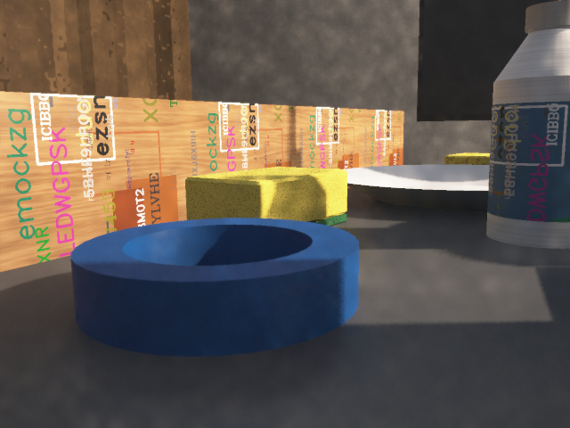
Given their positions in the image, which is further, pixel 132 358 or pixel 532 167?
pixel 532 167

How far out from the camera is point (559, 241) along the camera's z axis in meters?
0.295

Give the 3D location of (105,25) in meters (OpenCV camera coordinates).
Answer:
(-1.134, -1.190, 3.321)

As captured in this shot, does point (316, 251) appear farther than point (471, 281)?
No

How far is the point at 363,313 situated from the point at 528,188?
15.5 centimetres

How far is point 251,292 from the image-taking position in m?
0.162

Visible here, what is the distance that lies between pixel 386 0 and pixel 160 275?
11.630 ft

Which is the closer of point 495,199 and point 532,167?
point 532,167

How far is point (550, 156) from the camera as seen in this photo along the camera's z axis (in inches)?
11.38

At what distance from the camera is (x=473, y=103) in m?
0.995

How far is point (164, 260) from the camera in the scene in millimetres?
241

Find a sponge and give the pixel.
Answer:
(270,194)

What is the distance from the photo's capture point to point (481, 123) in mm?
3211

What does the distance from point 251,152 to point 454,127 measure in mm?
2556

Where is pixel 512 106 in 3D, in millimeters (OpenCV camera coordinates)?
(129, -61, 299)

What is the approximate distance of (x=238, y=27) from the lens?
3870 mm

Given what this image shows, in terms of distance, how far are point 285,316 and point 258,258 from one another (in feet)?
0.282

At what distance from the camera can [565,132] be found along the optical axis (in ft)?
0.936
